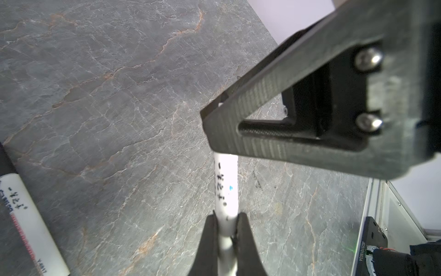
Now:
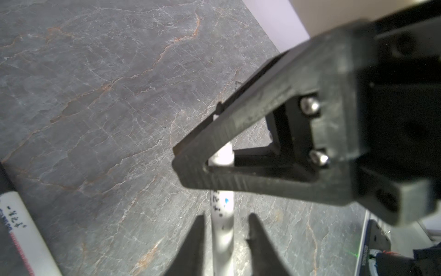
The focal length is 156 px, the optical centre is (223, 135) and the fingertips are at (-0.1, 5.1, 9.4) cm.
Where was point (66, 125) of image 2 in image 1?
[68, 111]
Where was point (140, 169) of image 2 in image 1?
[142, 157]
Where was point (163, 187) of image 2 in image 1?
[164, 176]
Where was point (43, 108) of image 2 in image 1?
[45, 94]
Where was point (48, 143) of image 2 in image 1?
[50, 128]
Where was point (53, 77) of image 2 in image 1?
[56, 63]
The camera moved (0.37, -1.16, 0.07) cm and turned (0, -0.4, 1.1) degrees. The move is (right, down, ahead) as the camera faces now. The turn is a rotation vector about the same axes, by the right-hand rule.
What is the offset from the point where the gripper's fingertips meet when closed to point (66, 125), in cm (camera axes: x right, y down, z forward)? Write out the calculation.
In image 1: (68, 111)
Lens distortion: small, but non-square pixels can throw off triangulation
Depth by eye ≈ 18.1 cm
Right of the camera ≈ -18.4 cm
Down from the camera ≈ -1.1 cm
From the fingertips = (right, down, depth) − fingertips = (-18.4, -1.1, 18.1) − (-0.1, 5.1, 9.4) = (-18.3, -6.2, 8.7) cm
Between the fingers? no
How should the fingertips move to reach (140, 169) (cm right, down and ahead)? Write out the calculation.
In image 1: (142, 157)
Lens distortion: small, but non-square pixels can throw off triangulation
Depth by eye ≈ 20.0 cm
Right of the camera ≈ -10.7 cm
Down from the camera ≈ 4.0 cm
From the fingertips = (right, down, depth) − fingertips = (-10.7, 4.0, 20.0) − (-0.1, 5.1, 9.4) = (-10.6, -1.1, 10.6) cm
Between the fingers? no
